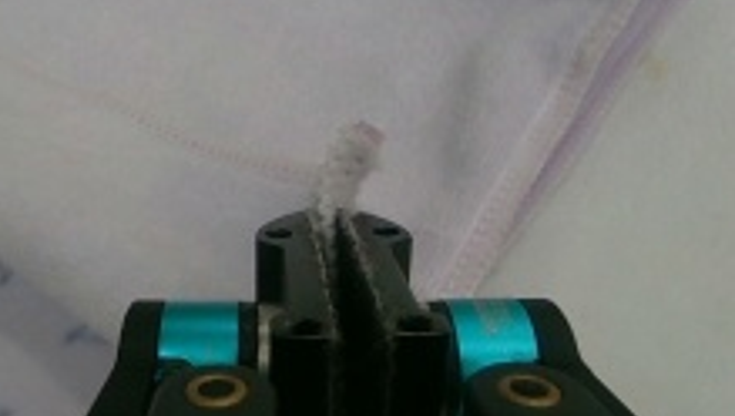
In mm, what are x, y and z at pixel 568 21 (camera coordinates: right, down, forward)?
(43, -41, 173)

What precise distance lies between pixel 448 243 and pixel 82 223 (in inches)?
2.96

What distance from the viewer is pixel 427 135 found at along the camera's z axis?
16.8 centimetres

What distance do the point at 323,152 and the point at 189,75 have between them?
4.6cm

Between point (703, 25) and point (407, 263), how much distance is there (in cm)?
13.3

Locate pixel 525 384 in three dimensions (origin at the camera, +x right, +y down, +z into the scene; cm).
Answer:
(1.5, 1.7, 7.4)

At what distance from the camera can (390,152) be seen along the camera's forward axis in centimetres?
16.8

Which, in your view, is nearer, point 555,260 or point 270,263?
point 270,263

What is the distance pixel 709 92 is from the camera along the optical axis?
0.601 feet

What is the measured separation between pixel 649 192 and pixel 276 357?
0.371 ft

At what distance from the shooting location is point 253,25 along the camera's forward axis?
199mm

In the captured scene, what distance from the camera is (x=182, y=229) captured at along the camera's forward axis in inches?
6.01

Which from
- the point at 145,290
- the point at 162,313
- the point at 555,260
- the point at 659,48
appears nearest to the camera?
the point at 162,313

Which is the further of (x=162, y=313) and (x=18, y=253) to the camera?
(x=18, y=253)

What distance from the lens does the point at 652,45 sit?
193 mm

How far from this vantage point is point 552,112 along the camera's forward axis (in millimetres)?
163

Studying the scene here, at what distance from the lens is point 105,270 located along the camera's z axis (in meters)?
0.135

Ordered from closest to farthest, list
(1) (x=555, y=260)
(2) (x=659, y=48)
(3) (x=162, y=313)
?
(3) (x=162, y=313), (1) (x=555, y=260), (2) (x=659, y=48)

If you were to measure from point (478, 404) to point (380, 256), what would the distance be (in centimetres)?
2.9

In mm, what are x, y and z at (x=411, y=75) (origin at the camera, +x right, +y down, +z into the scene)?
(10, -31, 180)

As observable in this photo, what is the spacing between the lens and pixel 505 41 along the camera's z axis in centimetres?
17.5

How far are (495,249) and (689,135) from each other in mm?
60
